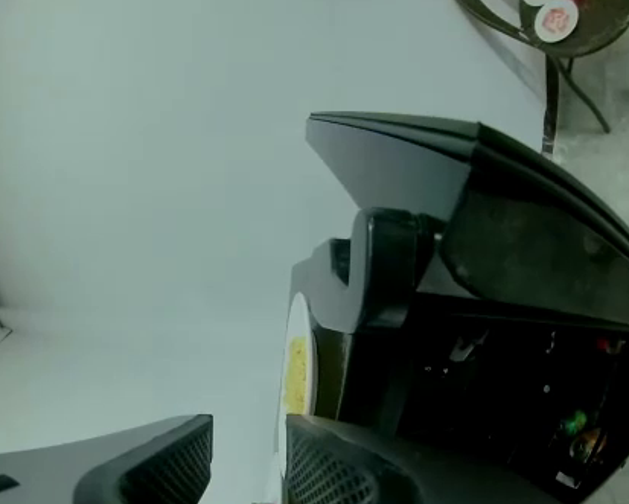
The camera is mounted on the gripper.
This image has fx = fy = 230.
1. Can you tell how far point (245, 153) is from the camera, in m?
Roughly 0.654 metres from the viewpoint.
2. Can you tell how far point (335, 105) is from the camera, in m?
Around 0.656 metres.
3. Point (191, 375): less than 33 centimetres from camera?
no
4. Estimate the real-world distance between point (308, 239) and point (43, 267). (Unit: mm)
It's about 1137 millimetres.
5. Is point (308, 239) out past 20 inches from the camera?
yes
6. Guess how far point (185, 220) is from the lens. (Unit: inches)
Estimated at 26.7 inches.
